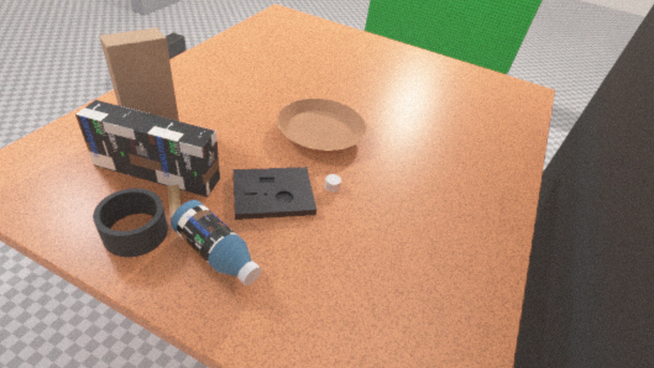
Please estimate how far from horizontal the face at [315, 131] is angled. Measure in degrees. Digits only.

0

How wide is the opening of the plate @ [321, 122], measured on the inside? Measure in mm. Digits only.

177

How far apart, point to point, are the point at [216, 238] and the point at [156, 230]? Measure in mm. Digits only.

96

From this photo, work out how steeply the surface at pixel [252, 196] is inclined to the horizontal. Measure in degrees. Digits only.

1

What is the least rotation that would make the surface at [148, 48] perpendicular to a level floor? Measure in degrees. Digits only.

0

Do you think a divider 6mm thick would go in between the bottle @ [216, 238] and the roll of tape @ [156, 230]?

yes

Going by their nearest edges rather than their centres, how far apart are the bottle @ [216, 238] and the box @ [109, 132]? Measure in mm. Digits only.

47

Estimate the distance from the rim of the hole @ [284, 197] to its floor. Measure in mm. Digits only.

7

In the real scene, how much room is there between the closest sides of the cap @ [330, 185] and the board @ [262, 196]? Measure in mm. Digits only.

27

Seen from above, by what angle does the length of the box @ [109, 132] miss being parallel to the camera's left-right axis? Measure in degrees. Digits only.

14

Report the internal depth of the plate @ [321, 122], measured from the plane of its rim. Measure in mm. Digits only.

19

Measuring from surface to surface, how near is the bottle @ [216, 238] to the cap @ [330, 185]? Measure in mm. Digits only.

197

